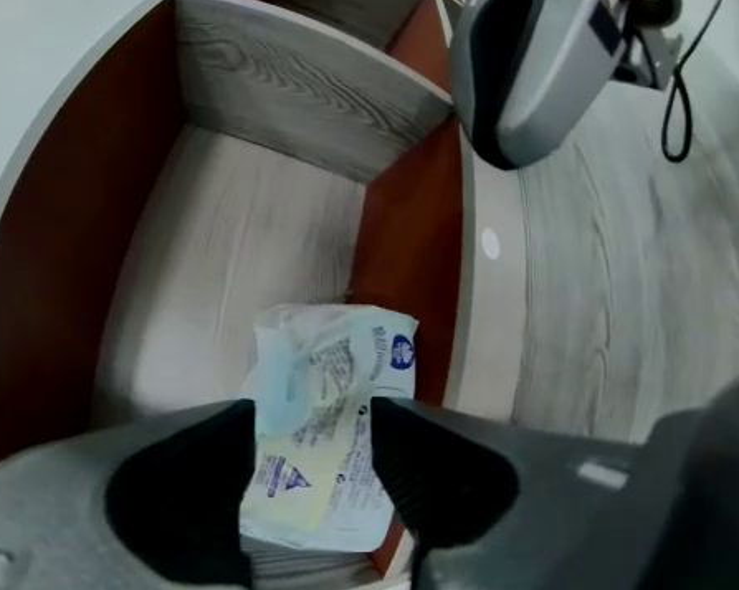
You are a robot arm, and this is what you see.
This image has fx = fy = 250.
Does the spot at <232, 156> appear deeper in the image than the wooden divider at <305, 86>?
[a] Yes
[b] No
a
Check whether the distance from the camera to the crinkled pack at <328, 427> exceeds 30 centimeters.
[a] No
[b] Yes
a
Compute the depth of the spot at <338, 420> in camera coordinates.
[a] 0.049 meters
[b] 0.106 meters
b
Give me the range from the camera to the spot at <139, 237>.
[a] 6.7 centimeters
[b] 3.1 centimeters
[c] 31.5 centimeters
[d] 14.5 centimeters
d
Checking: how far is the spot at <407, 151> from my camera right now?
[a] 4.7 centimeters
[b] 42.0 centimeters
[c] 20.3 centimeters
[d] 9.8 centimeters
c
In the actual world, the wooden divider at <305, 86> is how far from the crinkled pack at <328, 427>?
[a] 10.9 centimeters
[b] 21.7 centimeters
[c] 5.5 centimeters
b
